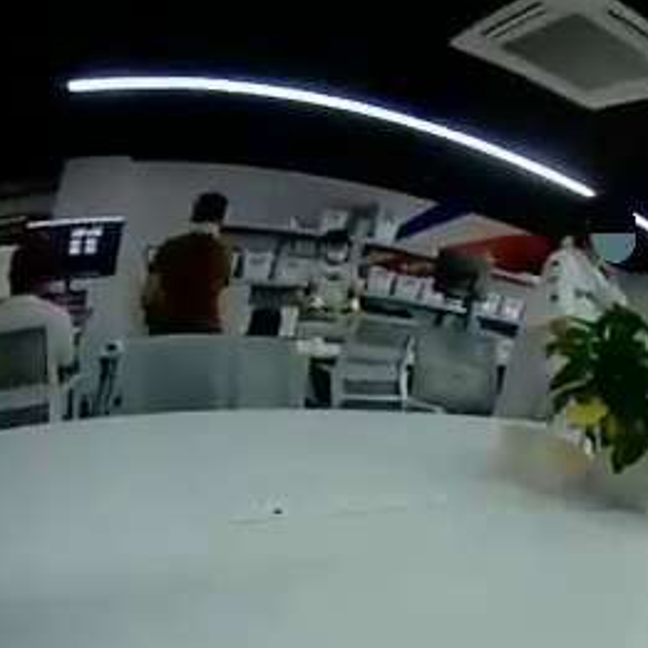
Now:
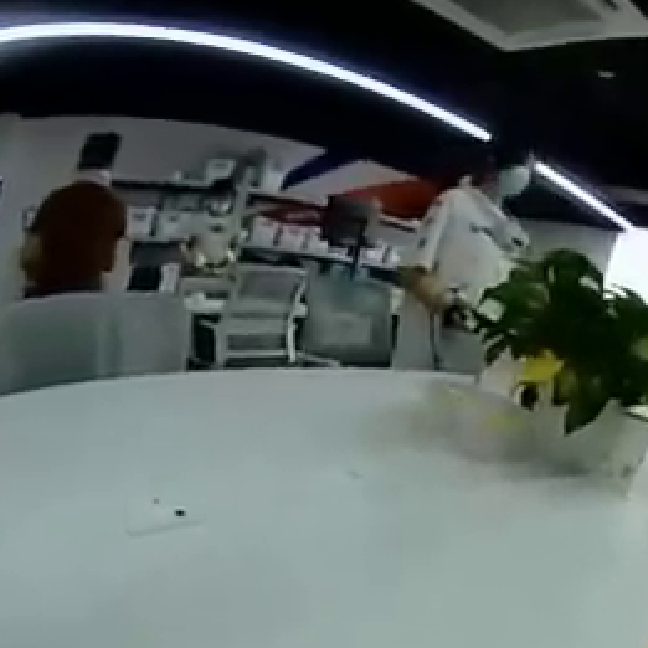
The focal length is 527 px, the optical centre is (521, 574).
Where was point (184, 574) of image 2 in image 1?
[274, 548]
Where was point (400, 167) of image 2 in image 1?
[511, 222]
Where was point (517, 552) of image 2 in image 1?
[542, 560]
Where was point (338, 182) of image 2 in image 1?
[450, 235]
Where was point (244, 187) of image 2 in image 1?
[359, 237]
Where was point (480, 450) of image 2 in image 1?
[542, 485]
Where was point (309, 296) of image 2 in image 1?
[419, 345]
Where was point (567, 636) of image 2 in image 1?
[558, 618]
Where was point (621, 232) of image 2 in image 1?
out of view
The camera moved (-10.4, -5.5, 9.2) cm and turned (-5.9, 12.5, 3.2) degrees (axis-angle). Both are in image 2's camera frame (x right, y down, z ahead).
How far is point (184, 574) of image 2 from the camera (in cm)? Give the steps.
In image 1: (274, 548)
Lens distortion: too large to triangulate
Estimated depth: about 31.4 cm
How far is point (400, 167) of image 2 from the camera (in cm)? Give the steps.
In image 1: (511, 222)
Lens distortion: too large to triangulate
Estimated depth: about 432.4 cm
